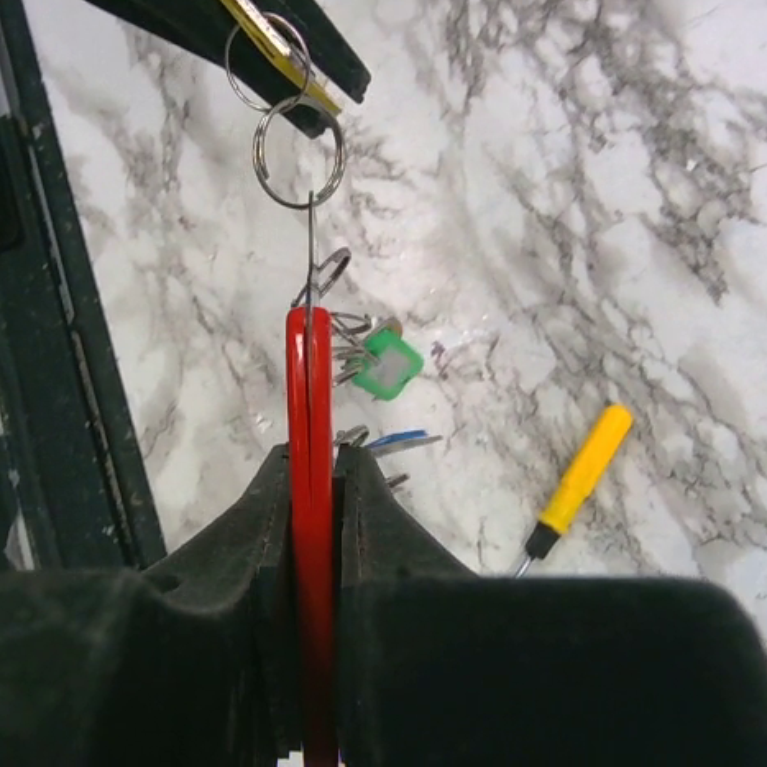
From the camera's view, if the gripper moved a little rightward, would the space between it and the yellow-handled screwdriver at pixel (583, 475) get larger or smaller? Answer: Smaller.
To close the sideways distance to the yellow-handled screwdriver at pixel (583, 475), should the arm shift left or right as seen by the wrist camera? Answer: Right.
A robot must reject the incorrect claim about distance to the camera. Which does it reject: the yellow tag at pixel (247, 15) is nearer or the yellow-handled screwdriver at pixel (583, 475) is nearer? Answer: The yellow-handled screwdriver is nearer.
